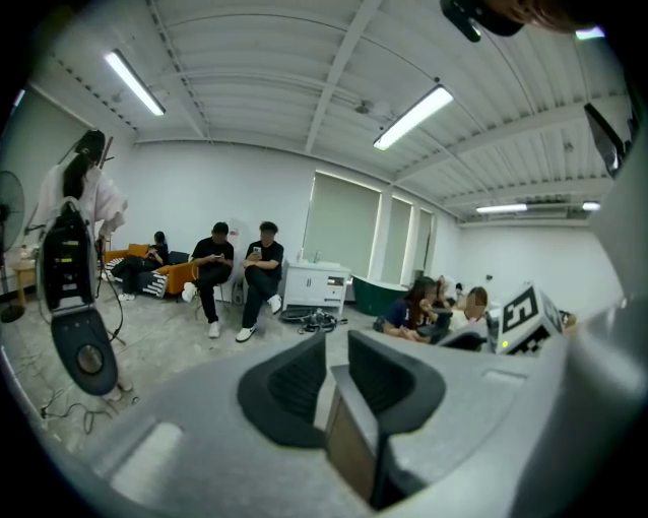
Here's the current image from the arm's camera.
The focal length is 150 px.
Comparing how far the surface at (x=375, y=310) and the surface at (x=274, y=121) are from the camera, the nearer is the surface at (x=274, y=121).
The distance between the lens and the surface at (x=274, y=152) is 229 cm.
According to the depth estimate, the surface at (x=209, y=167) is 200 cm from the camera.
